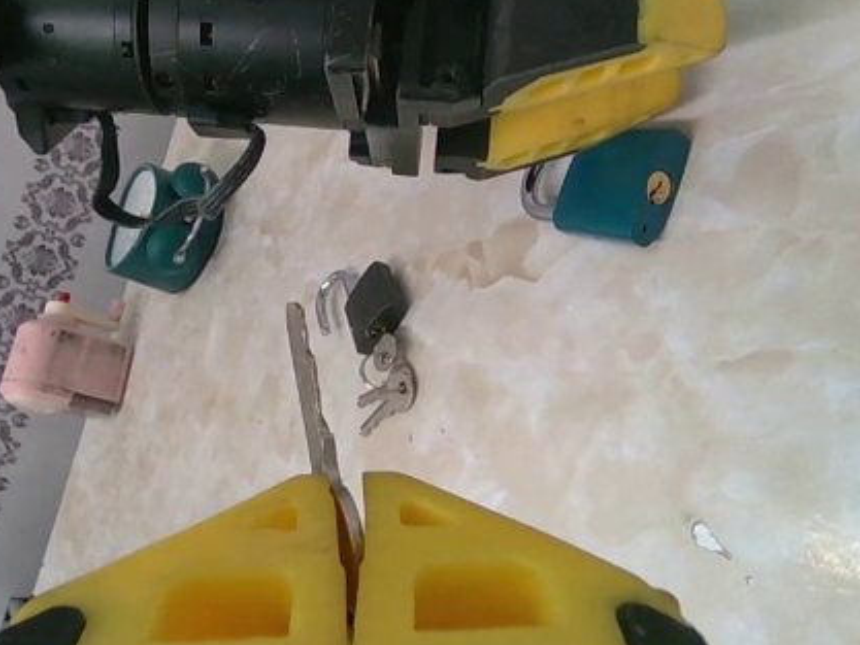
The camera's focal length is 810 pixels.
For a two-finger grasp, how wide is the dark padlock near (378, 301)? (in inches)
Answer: Close to 1.2in.
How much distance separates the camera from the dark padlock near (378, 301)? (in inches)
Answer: The depth is 13.8in.
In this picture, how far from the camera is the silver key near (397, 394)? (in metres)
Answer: Close to 0.334m.
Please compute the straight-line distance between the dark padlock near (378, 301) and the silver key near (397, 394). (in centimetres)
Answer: My estimate is 4.1cm.
